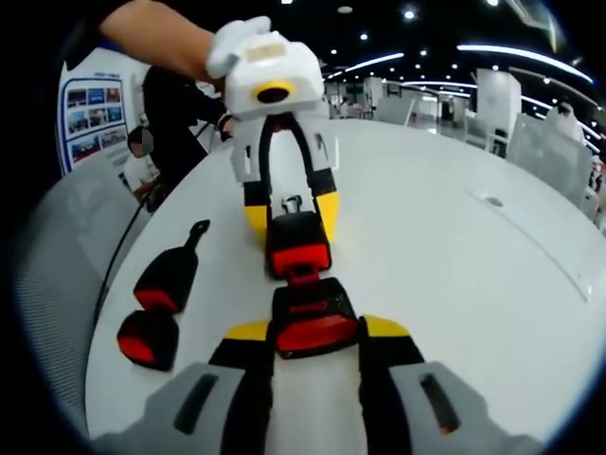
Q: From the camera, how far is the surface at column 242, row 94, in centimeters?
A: The surface at column 242, row 94 sits about 10.3 centimeters away.
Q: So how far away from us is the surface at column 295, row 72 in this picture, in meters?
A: 0.094 meters from the camera.
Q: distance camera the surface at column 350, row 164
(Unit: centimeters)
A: The depth is 40.6 centimeters.
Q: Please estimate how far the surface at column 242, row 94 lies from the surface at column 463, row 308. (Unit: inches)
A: roughly 8.8 inches
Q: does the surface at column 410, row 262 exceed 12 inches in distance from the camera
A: no
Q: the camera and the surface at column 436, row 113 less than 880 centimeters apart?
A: yes
